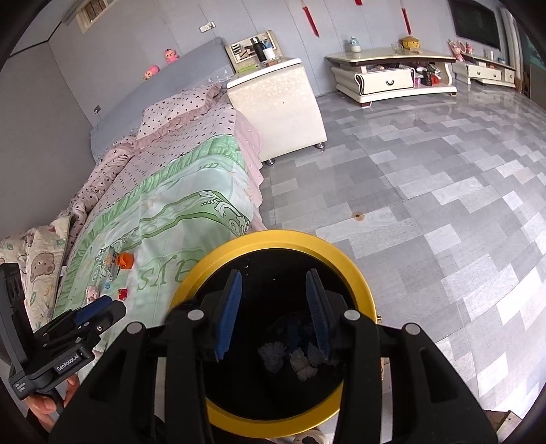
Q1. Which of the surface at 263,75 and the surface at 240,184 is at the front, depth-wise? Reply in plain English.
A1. Measured from the camera, the closer of the surface at 263,75 and the surface at 240,184 is the surface at 240,184.

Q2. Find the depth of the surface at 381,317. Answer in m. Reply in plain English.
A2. The picture puts the surface at 381,317 at a depth of 0.56 meters.

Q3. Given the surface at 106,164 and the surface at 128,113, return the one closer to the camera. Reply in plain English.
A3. Looking at the surface at 106,164 and the surface at 128,113, what sits nearer the lens is the surface at 106,164.

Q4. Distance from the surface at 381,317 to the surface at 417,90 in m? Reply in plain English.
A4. Straight-line distance, the surface at 417,90 to the surface at 381,317: 2.00 meters.

